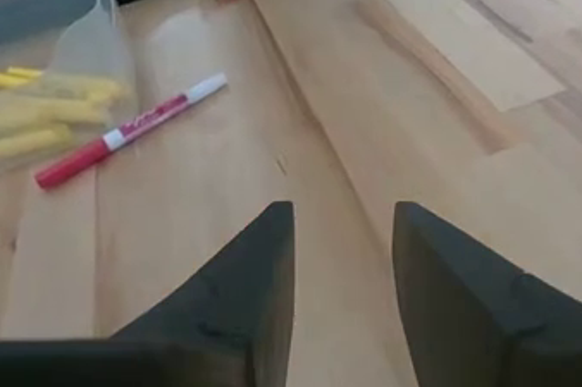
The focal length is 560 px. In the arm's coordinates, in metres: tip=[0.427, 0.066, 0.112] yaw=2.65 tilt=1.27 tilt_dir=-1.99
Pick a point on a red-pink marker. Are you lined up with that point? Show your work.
Red-pink marker: pixel (105, 145)
Spot straight below the gripper: below the picture
Error right in the picture ~ -0.160 m
Error up in the picture ~ 0.195 m
Picture right, in the arm's axes = (cos(yaw), sin(yaw)) = (cos(2.65), sin(2.65)) = (-0.882, 0.472)
Picture up, in the arm's axes = (-sin(yaw), cos(yaw)) = (-0.472, -0.882)
Move = error right * picture right + error up * picture up = -0.160 * (-0.882, 0.472) + 0.195 * (-0.472, -0.882) = (0.049, -0.248) m
Target = tip + move = (0.427, 0.066) + (0.049, -0.248) = (0.476, -0.182) m
Length of the move = sqrt(0.049**2 + (-0.248)**2) = 0.253 m
Lined up (within 0.02 m)? 0.253 >= 0.02, so no
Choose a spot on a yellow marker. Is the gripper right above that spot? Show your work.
Yellow marker: pixel (52, 136)
Spot straight below the gripper: below the picture
Error right in the picture ~ -0.200 m
Error up in the picture ~ 0.209 m
Picture right, in the arm's axes = (cos(yaw), sin(yaw)) = (cos(2.65), sin(2.65)) = (-0.882, 0.472)
Picture up, in the arm's axes = (-sin(yaw), cos(yaw)) = (-0.472, -0.882)
Move = error right * picture right + error up * picture up = -0.200 * (-0.882, 0.472) + 0.209 * (-0.472, -0.882) = (0.078, -0.279) m
Target = tip + move = (0.427, 0.066) + (0.078, -0.279) = (0.505, -0.213) m
Length of the move = sqrt(0.078**2 + (-0.279)**2) = 0.290 m
Lined up (within 0.02 m)? 0.290 >= 0.02, so no
